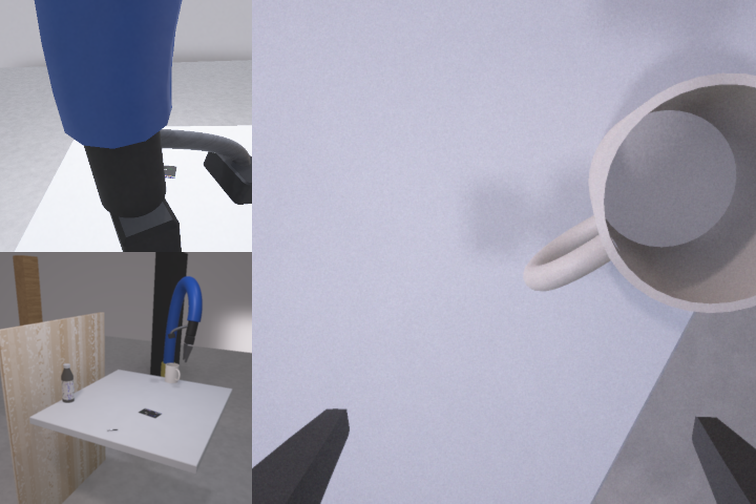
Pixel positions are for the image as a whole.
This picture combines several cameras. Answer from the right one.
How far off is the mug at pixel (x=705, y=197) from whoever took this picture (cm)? 22.6 centimetres
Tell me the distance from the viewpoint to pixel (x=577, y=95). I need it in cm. 22.9 centimetres
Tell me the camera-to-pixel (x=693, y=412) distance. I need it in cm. 97.1 centimetres
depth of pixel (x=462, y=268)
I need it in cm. 25.6 centimetres
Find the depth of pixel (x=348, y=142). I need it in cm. 25.2 centimetres
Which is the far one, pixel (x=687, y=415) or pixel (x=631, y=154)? pixel (x=687, y=415)
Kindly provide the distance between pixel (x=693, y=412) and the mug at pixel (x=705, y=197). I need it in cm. 87.5 centimetres
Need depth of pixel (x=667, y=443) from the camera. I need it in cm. 99.4 centimetres
